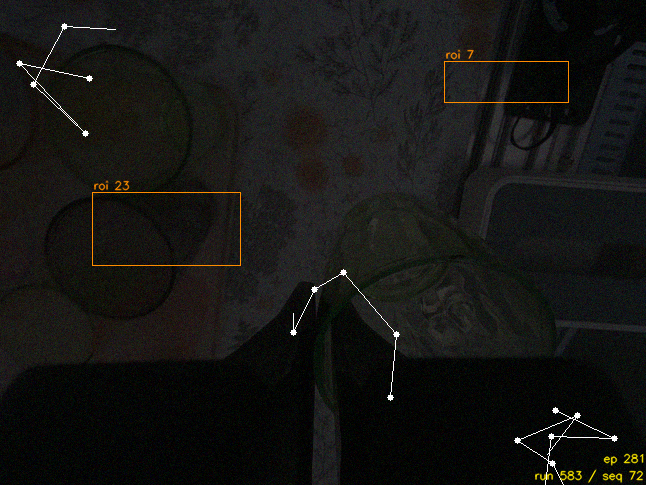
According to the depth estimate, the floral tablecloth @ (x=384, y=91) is 0.343m from the camera.
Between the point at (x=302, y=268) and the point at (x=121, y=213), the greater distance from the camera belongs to the point at (x=302, y=268).
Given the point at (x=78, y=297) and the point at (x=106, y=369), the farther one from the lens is the point at (x=78, y=297).
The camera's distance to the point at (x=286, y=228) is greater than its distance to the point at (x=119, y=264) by 0.130m.
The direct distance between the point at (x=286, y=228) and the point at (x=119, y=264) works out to 0.165m.
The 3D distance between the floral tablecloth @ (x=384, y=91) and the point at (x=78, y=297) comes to 0.285m.
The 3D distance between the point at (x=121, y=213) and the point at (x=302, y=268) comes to 0.193m.
